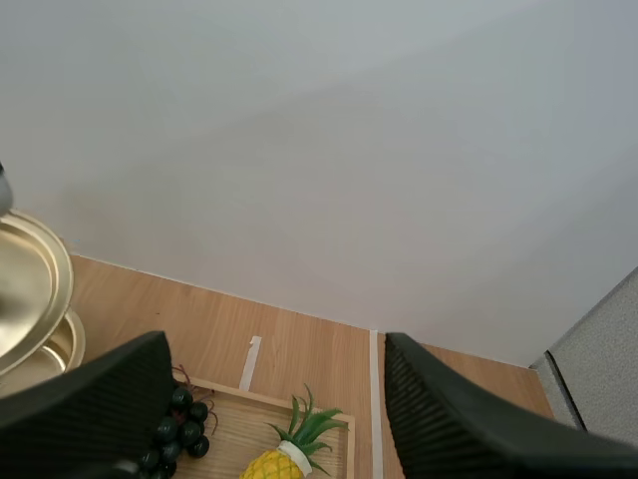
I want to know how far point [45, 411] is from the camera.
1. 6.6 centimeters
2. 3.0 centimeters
1
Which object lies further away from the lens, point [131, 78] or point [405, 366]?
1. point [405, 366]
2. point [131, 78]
2
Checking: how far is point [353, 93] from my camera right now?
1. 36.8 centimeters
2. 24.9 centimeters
1
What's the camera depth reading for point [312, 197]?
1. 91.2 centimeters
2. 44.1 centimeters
2
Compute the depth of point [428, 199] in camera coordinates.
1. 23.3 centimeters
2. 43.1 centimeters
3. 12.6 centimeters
2
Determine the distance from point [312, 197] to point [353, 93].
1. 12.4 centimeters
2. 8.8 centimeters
1
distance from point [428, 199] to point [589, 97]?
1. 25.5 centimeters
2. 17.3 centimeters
2
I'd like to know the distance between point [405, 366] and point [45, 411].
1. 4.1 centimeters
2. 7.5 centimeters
2
